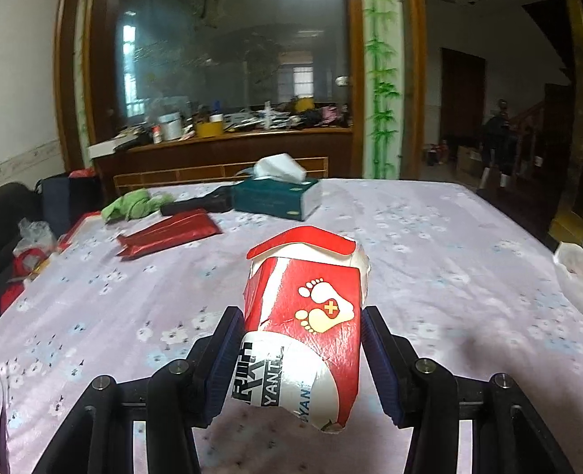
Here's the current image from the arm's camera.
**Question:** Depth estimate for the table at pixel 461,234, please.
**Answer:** 397 millimeters

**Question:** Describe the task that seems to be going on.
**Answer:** A gripper seems to be picking up or moving a packet over a table.

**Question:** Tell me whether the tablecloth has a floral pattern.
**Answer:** Yes, it does.

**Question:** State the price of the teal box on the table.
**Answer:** Can't tell from the photo.

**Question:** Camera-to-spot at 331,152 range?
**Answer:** 1024 millimeters

